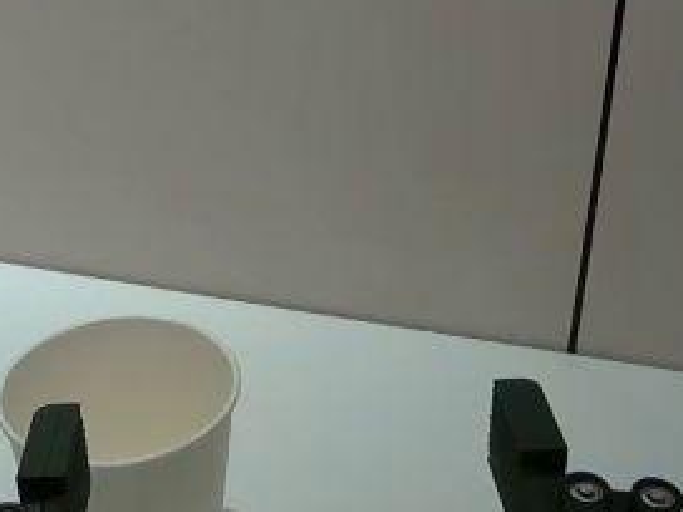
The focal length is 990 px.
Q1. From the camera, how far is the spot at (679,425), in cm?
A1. Roughly 51.5 centimetres.

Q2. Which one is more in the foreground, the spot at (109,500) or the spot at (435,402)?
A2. The spot at (109,500), by the look of it.

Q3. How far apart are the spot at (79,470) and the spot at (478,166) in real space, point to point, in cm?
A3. My estimate is 38.7 centimetres.

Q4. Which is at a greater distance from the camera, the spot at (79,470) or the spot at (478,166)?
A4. I think the spot at (478,166).

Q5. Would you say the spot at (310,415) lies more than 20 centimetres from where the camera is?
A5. Yes.

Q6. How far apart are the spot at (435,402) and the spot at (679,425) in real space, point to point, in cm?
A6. approx 11.9 centimetres

